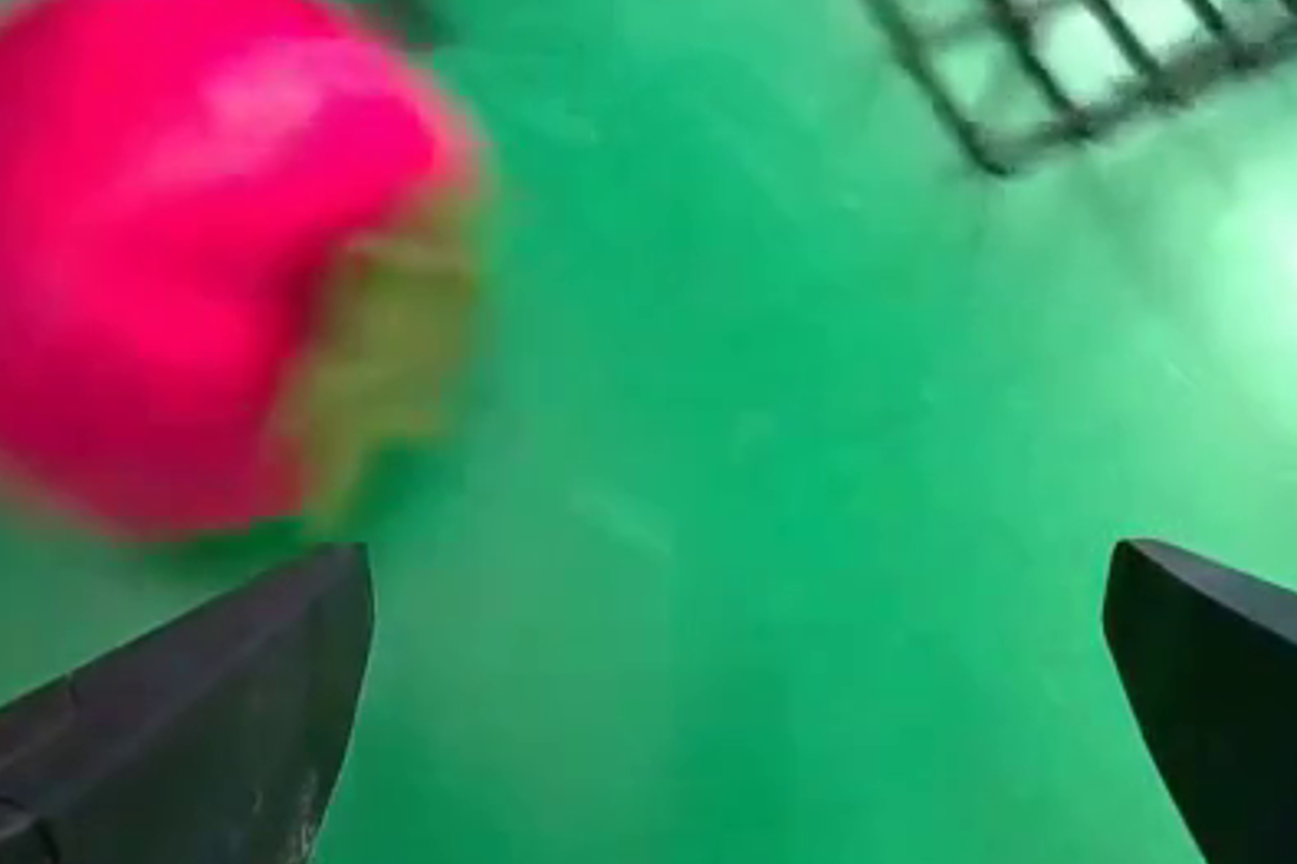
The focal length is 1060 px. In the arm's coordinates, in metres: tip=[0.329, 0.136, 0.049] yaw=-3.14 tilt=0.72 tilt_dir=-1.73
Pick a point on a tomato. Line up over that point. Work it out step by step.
Tomato: pixel (146, 248)
Where the gripper would land: (685, 680)
Gap right in the image ≈ -0.070 m
Gap up in the image ≈ 0.040 m
Image right, in the arm's axes = (cos(yaw), sin(yaw)) = (cos(-3.14), sin(-3.14)) = (-1.000, -0.002)
Image up, in the arm's axes = (-sin(yaw), cos(yaw)) = (0.002, -1.000)
Move = gap right × image right + gap up × image up = -0.070 × (-1.000, -0.002) + 0.040 × (0.002, -1.000) = (0.070, -0.040) m
New position = tip + move = (0.329, 0.136) + (0.070, -0.040) = (0.399, 0.096) m
Length of the move = √(0.070² + (-0.040)²) = 0.081 m
Already lined up (within 0.02 m)? 0.081 ≥ 0.02, so no
